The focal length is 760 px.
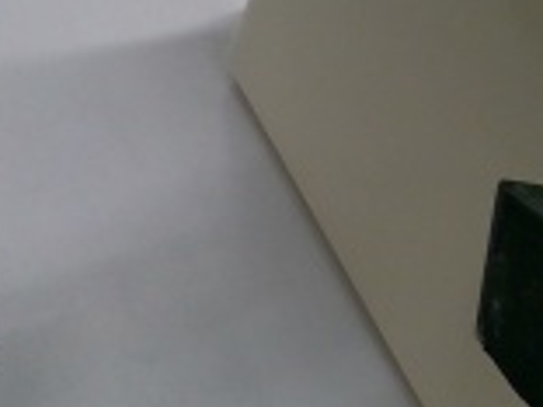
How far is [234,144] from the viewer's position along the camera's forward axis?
16.7 cm

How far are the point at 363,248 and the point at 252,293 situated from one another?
2.4 cm

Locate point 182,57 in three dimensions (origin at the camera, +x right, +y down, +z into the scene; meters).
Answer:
(-0.021, -0.033, 0.173)

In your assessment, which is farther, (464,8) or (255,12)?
(255,12)

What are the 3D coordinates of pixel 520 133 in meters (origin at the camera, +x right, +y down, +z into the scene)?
(0.034, -0.010, 0.113)

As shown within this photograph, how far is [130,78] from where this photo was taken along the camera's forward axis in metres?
0.165

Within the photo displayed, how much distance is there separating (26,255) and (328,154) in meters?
0.062

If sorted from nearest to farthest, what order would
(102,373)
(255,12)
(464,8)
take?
(464,8)
(102,373)
(255,12)

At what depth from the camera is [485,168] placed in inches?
4.75

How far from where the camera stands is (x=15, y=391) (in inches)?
4.97

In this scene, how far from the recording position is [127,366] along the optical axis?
13.6 cm

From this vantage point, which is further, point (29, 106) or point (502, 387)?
point (29, 106)

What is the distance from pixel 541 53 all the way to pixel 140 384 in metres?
0.084

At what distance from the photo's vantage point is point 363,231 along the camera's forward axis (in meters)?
0.151

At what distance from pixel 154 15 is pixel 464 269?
0.302 feet

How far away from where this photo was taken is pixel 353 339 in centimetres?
15.6

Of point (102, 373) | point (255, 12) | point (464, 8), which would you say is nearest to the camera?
point (464, 8)

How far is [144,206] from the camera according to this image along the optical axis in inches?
5.99

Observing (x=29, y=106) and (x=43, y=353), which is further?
(x=29, y=106)

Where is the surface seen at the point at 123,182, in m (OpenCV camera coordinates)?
(-0.031, -0.004, 0.153)

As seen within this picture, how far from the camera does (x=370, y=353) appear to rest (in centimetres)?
15.6

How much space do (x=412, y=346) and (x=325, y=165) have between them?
39mm
